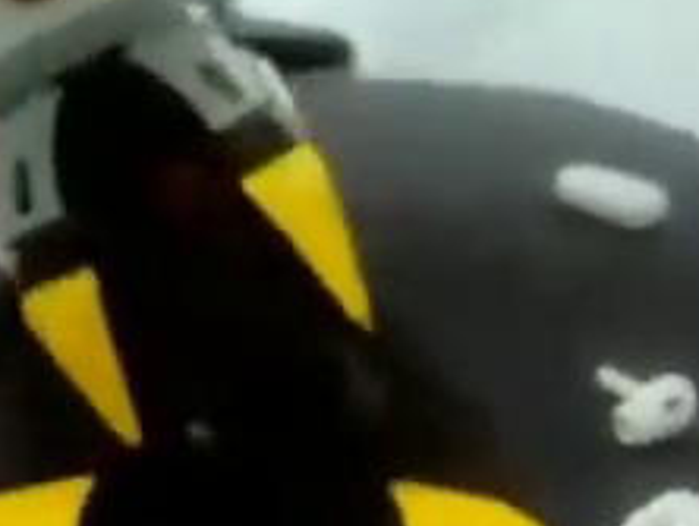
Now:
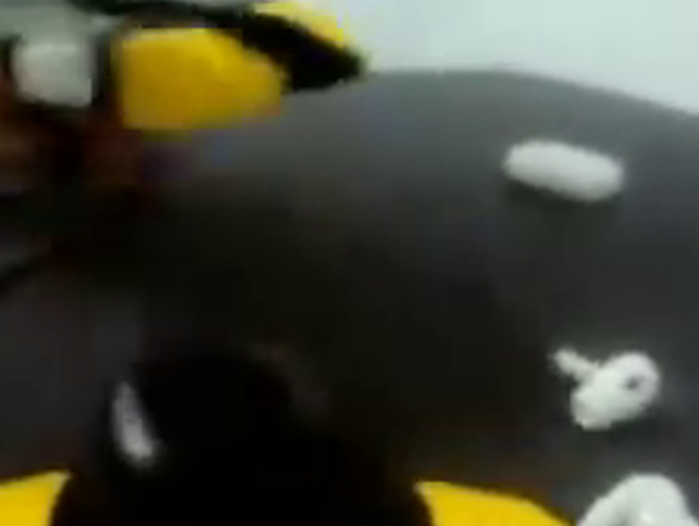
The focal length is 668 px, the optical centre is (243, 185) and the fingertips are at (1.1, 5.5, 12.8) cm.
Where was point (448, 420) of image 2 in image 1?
[486, 430]
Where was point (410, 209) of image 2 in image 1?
[455, 225]
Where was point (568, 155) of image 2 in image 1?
[614, 181]
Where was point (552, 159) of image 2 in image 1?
[599, 183]
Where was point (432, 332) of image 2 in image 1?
[476, 341]
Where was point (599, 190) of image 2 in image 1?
[644, 217]
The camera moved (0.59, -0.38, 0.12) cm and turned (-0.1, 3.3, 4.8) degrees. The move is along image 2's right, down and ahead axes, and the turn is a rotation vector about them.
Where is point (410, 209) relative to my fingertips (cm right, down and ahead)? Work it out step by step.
Match in image 1: (455, 225)
Lens distortion: small
Without the rotation = (455, 225) rotated by (0.1, -3.3, -4.8) degrees = (416, 207)
Parallax in x = 416 - 410 = 6 px, too small to triangulate
Depth ≈ 30.3 cm
Right of the camera ≈ 7.8 cm
Down from the camera ≈ 1.1 cm
From the fingertips = (right, down, depth) - fingertips = (7.8, 1.1, 30.3) - (1.1, 5.5, 12.8) = (6.7, -4.4, 17.5) cm
Between the fingers? no
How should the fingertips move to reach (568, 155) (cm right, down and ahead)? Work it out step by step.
Match in image 1: (614, 181)
Lens distortion: too large to triangulate
Depth ≈ 32.1 cm
Right of the camera ≈ 17.1 cm
Down from the camera ≈ -1.5 cm
From the fingertips = (right, down, depth) - fingertips = (17.1, -1.5, 32.1) - (1.1, 5.5, 12.8) = (16.0, -7.0, 19.3) cm
Between the fingers? no
